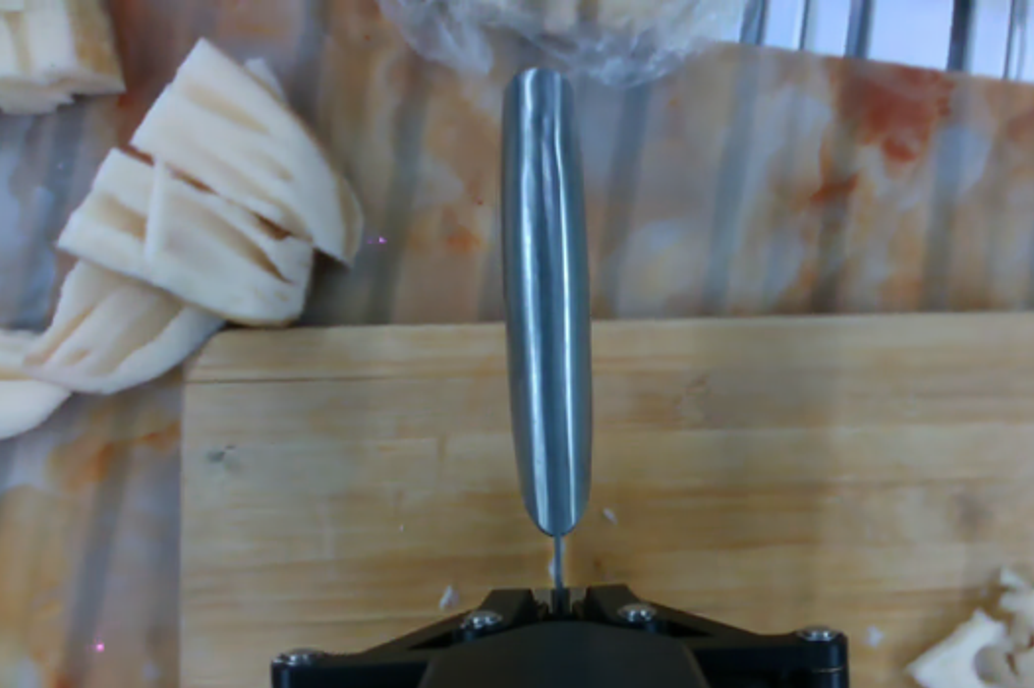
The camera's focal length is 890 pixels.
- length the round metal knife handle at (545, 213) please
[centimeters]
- Estimated 8.6 cm.
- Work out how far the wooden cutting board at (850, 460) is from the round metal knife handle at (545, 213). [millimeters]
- Around 191 mm, point to point.
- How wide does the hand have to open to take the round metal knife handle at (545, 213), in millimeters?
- About 15 mm across.
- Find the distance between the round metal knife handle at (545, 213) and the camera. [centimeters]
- Roughly 15.9 cm from the viewpoint.
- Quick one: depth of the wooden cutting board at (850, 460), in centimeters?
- That's 30.9 cm.
